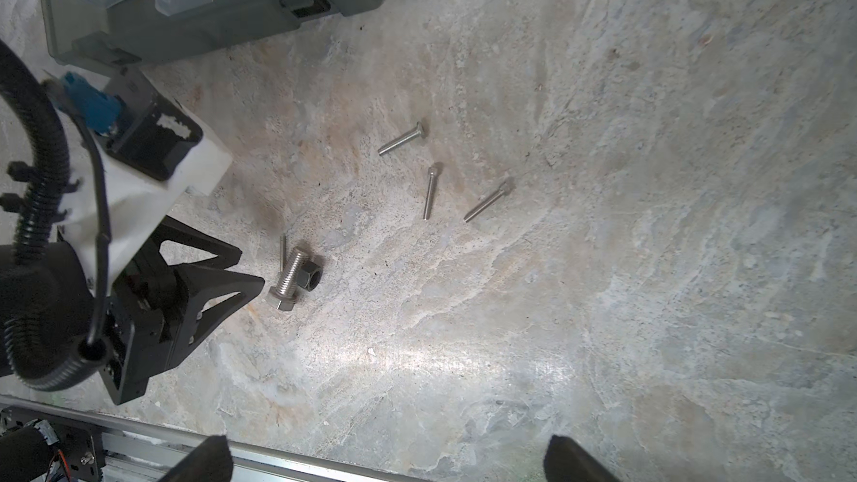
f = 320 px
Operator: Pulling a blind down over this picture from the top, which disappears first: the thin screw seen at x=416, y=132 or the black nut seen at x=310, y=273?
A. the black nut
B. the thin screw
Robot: B
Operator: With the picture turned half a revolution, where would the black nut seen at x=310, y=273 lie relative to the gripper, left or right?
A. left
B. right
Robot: B
